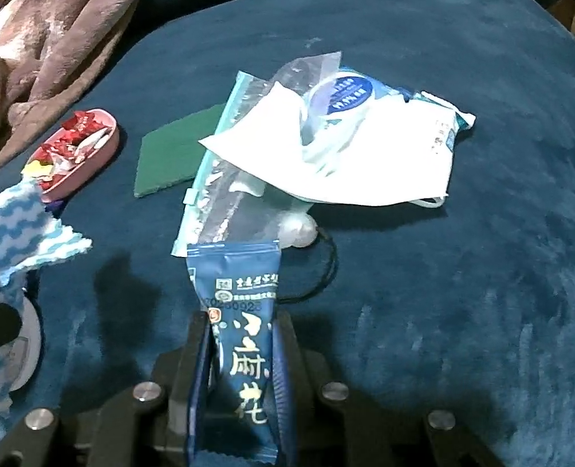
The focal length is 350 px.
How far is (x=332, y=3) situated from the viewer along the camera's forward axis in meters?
0.442

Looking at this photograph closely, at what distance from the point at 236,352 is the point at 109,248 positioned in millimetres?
228

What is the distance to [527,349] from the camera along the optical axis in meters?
0.167

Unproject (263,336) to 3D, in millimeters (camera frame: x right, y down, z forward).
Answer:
(-7, 32, 107)

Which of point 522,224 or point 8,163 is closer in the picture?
point 522,224

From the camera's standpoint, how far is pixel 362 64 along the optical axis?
342 millimetres

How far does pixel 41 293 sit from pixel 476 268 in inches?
14.45

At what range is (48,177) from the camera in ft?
1.063

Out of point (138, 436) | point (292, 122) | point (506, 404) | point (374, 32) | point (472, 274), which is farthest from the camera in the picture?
point (374, 32)

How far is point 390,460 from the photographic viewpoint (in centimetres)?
5.6

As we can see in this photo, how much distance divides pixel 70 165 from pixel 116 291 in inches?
6.98

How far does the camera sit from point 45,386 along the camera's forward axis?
0.731 ft

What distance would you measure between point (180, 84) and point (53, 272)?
27.5cm

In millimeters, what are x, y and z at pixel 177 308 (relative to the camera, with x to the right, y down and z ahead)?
(-76, 53, 235)

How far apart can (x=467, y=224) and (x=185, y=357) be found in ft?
0.665

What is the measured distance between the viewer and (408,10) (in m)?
0.391

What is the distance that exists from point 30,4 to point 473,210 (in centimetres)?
76.3

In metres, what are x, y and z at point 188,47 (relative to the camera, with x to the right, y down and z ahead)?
(-0.141, -0.283, 0.463)

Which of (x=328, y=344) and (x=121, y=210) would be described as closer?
(x=328, y=344)

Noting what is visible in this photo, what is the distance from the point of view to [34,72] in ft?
1.516

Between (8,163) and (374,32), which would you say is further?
(8,163)

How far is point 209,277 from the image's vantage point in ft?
0.395

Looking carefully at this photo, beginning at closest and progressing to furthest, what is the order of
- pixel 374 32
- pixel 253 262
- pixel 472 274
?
pixel 253 262 → pixel 472 274 → pixel 374 32
